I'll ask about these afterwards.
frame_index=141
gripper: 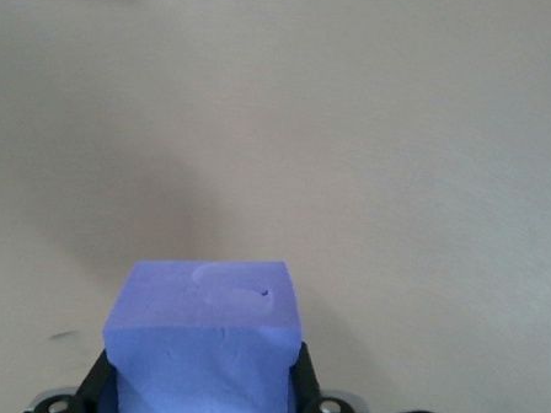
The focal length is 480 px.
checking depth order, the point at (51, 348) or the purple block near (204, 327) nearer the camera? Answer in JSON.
{"estimate": "purple block near (204, 327)"}

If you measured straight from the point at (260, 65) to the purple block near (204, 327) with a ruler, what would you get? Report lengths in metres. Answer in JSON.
{"estimate_m": 0.165}

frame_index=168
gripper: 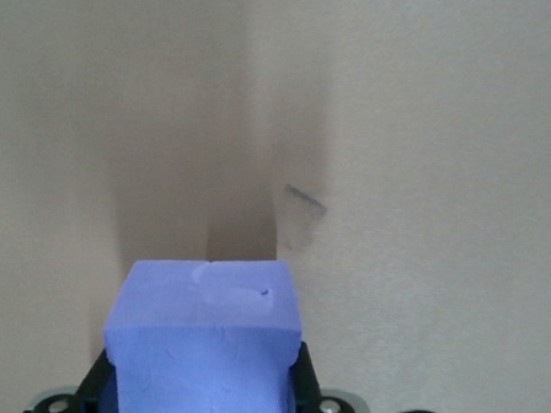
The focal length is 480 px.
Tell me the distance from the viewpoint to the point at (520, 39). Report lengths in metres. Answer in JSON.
{"estimate_m": 0.188}

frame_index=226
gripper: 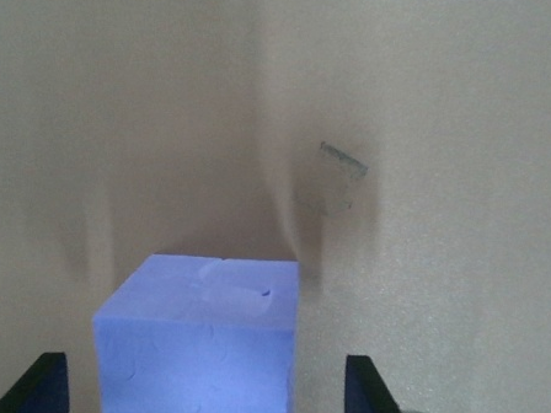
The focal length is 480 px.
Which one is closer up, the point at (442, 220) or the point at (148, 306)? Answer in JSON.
{"estimate": "point at (148, 306)"}

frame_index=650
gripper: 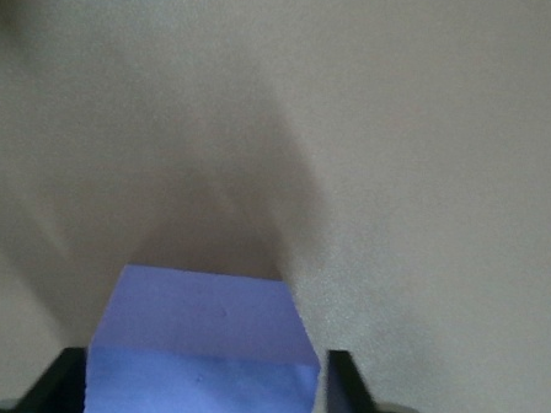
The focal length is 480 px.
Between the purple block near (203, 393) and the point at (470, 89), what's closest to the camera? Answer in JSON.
{"estimate": "purple block near (203, 393)"}

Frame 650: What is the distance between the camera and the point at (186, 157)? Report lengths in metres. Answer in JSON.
{"estimate_m": 0.165}

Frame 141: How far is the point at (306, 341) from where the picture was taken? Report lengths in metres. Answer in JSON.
{"estimate_m": 0.274}

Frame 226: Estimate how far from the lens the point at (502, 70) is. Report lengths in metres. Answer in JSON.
{"estimate_m": 0.171}

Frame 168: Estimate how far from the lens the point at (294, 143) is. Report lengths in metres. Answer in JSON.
{"estimate_m": 0.198}

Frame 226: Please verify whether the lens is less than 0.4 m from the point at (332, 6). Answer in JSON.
{"estimate": true}

